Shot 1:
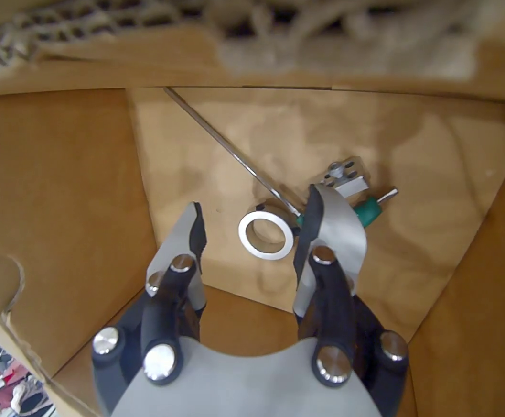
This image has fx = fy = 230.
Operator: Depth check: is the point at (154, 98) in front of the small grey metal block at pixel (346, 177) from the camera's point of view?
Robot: No.
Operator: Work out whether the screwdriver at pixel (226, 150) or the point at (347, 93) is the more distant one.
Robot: screwdriver at pixel (226, 150)
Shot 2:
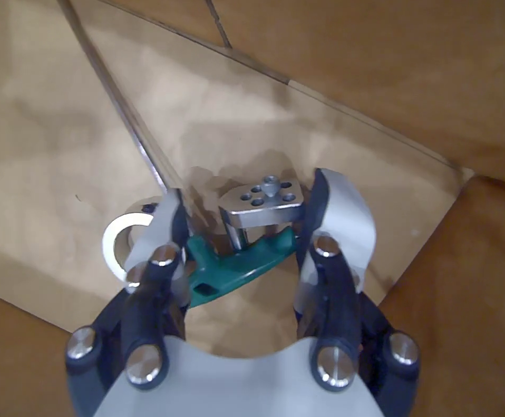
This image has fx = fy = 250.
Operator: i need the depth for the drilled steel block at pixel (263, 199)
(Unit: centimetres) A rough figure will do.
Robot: 12
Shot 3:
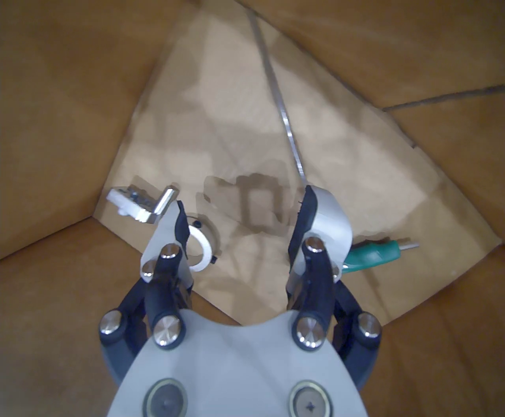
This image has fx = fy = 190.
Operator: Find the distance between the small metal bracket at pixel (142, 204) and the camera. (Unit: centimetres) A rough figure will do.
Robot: 15
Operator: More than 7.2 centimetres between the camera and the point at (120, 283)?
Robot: Yes.
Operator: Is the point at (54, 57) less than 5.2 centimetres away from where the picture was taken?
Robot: No.
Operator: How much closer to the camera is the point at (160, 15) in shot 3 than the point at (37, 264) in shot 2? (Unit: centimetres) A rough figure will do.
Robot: 6
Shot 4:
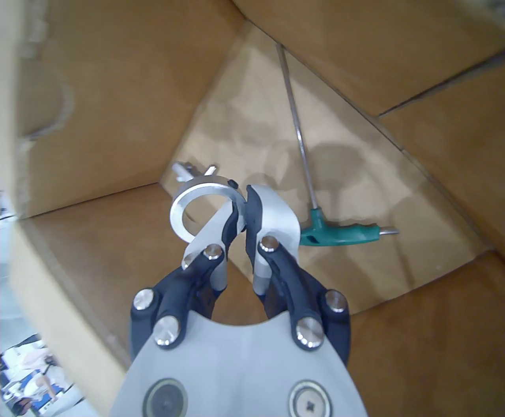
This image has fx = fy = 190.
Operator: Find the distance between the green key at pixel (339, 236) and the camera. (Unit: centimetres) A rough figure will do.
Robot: 17
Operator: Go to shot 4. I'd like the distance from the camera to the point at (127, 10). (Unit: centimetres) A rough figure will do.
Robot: 10
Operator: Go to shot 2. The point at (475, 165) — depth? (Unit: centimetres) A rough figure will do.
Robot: 11
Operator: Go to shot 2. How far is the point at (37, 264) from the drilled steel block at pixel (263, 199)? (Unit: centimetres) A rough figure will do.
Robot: 17
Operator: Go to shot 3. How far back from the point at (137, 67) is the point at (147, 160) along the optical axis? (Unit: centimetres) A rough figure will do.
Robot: 4
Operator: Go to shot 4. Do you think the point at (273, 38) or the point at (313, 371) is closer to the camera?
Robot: point at (313, 371)
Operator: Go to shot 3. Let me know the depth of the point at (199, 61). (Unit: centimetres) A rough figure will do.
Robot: 12
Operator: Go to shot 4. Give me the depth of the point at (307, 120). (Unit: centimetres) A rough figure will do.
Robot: 17
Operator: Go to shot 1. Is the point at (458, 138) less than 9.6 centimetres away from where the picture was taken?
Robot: No.
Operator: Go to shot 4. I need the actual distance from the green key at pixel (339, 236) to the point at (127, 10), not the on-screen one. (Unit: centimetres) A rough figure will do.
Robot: 22
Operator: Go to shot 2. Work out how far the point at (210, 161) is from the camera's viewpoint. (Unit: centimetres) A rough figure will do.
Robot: 14
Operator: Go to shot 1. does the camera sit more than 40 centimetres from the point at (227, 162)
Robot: No.
